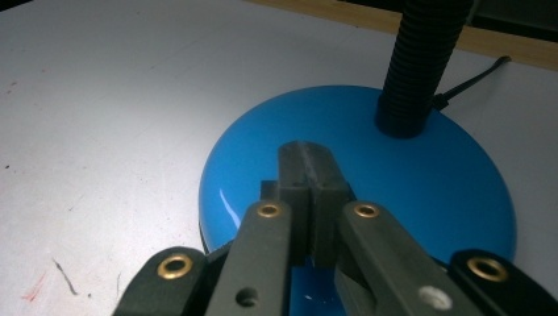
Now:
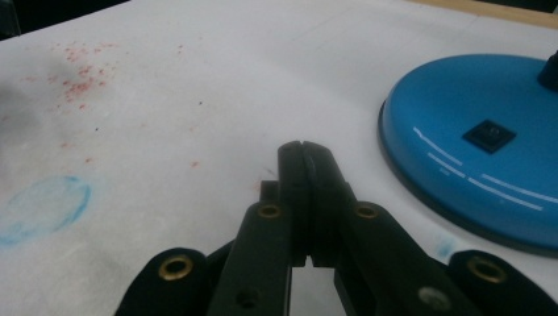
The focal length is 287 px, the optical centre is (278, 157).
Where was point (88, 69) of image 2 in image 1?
out of view
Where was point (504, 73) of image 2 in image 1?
[342, 110]
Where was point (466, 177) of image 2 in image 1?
hidden
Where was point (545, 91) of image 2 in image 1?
[376, 134]
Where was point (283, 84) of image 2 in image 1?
[120, 131]
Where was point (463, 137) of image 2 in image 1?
hidden
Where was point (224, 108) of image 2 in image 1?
[35, 172]
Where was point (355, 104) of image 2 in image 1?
[195, 152]
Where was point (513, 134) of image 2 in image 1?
hidden
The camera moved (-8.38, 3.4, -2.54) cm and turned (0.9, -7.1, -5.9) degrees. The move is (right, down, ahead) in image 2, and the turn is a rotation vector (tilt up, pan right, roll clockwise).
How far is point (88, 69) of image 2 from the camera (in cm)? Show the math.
In image 1: out of view, so can't triangulate
Estimated depth ≈ 26.8 cm
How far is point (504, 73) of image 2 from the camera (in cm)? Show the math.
In image 1: (342, 110)
Lens distortion: small
Corrected for the turn = (342, 110) rotated by (-0.9, 7.1, 5.9) degrees = (385, 122)
Disparity in x = 385 − 504 = -119 px
Pixels from centre = 385 − 278 = 107 px
Depth = (focal length × move right − pixels from centre × move ahead) ÷ disparity = (287 × (-8.38) − 107 × (-2.54)) ÷ (-119) = (-2405.06 − (-271.78)) ÷ (-119) = -2133.28 ÷ (-119) = 17.9 cm
